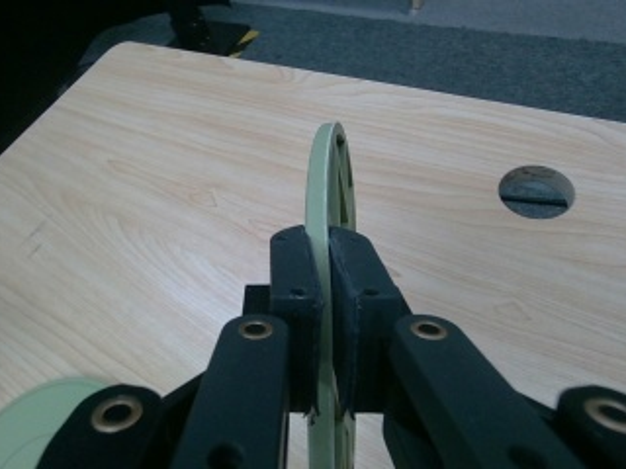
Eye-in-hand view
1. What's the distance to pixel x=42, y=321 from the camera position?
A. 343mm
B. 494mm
A
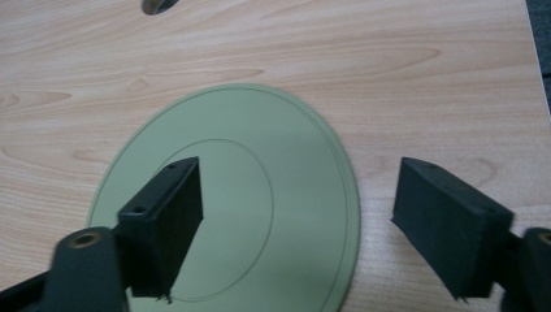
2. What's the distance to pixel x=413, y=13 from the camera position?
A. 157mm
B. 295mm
A
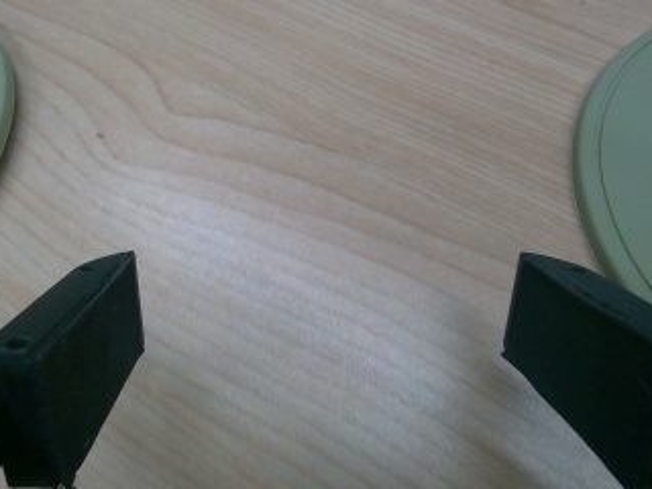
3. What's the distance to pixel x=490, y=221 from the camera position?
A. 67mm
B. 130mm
B
